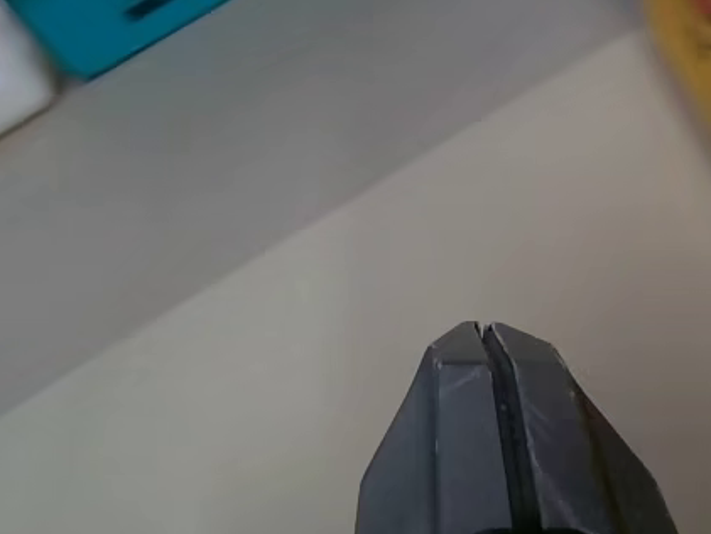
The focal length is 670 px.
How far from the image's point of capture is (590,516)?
0.190 ft

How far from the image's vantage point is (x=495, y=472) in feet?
0.201

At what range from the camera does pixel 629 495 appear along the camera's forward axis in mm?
62

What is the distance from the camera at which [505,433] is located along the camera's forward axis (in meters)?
0.065

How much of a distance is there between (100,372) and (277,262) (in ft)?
0.178

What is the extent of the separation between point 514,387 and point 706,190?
3.37 inches

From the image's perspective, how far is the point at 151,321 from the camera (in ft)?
0.604

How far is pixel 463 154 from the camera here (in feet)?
0.567

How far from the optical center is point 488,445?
0.210 ft

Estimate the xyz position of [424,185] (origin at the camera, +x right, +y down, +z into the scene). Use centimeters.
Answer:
(1.8, -2.1, 17.2)

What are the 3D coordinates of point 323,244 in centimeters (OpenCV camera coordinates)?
(-0.8, -0.6, 17.4)

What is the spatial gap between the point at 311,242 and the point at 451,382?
108mm

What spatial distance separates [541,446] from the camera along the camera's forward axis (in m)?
0.064

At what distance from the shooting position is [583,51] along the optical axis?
17.8 cm

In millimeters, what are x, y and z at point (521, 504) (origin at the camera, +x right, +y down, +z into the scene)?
(15, 22, 58)
